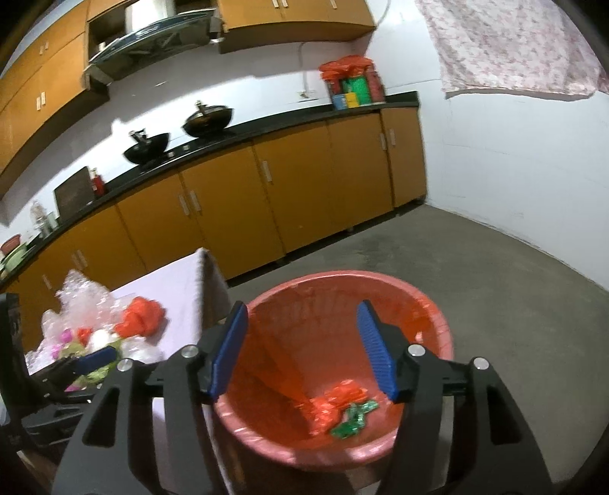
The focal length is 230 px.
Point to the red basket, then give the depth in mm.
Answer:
(438, 324), 222 mm

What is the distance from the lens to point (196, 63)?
1.14 metres

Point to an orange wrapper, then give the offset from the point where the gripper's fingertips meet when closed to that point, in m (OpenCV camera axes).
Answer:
[335,399], offset (0.053, 0.221, 0.206)

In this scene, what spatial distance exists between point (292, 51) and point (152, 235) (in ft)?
5.40

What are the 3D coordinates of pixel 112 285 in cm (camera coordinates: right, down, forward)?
(-107.7, 21.0, 98.4)

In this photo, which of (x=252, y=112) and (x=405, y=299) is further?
(x=252, y=112)

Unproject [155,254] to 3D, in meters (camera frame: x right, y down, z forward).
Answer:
(-0.768, 0.033, 1.043)

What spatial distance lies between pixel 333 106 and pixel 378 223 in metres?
1.00

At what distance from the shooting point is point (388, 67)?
1.29 m

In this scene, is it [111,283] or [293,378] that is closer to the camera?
[293,378]

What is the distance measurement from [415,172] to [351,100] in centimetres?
69.4

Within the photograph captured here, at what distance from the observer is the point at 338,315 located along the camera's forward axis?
1.229 feet

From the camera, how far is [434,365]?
6.5 centimetres

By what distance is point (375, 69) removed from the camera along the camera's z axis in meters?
1.40

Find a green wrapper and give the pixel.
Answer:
(351,417)

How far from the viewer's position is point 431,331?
0.744 ft

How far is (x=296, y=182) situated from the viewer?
3.914 feet

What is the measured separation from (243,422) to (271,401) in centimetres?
11.9

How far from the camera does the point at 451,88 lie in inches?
36.28

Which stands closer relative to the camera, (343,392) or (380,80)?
(343,392)
